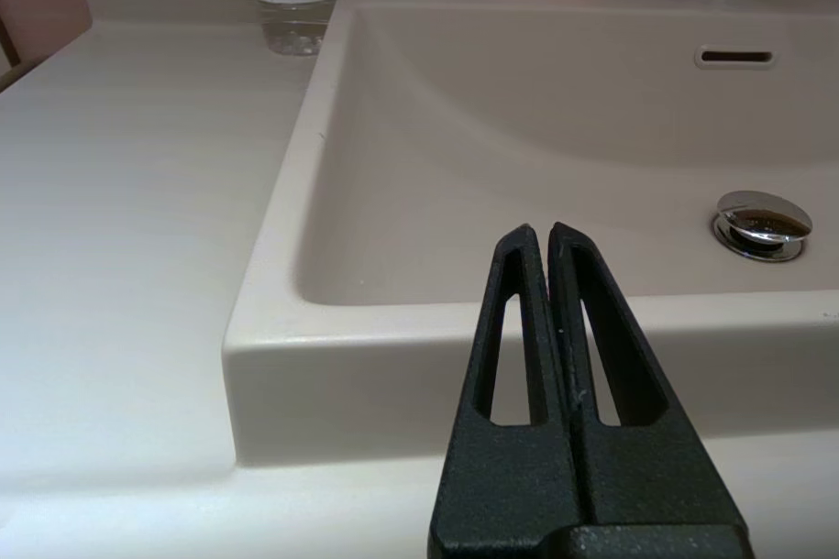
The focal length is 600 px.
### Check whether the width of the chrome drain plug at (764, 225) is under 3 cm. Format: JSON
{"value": false}

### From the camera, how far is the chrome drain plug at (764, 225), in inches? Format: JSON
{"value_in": 16.2}

